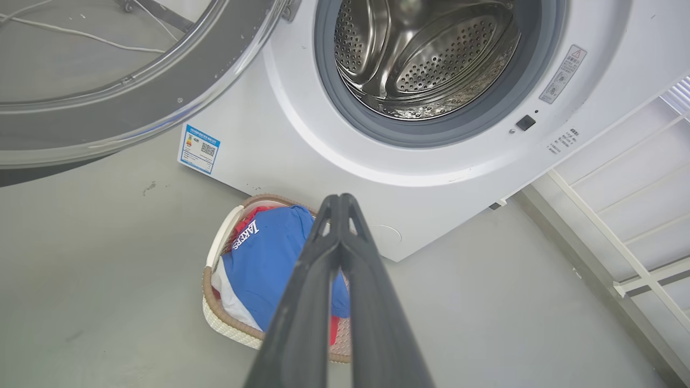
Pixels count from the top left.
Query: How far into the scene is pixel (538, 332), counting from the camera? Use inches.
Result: approximately 35.9 in
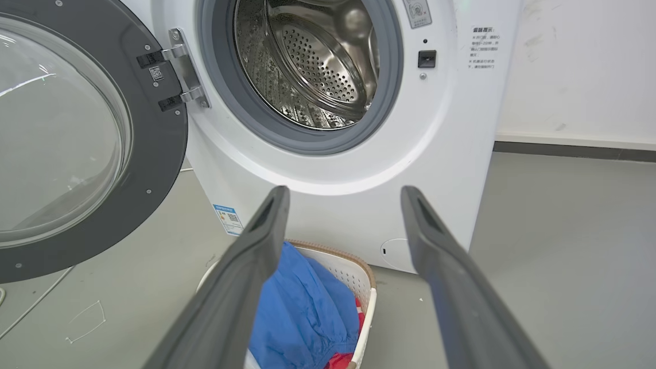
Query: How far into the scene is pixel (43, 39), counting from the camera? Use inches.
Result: approximately 14.1 in
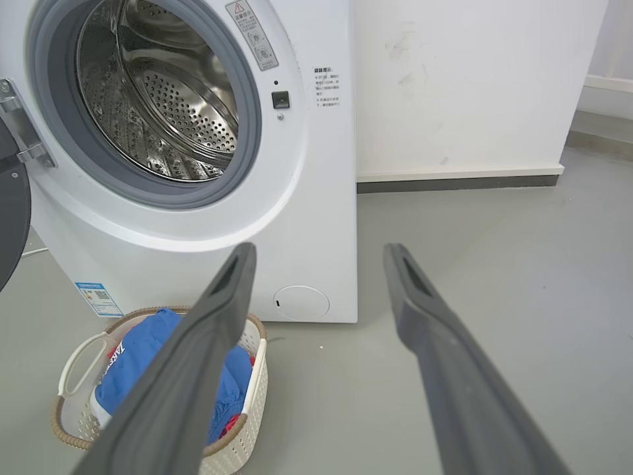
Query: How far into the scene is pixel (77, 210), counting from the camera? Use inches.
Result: approximately 22.4 in
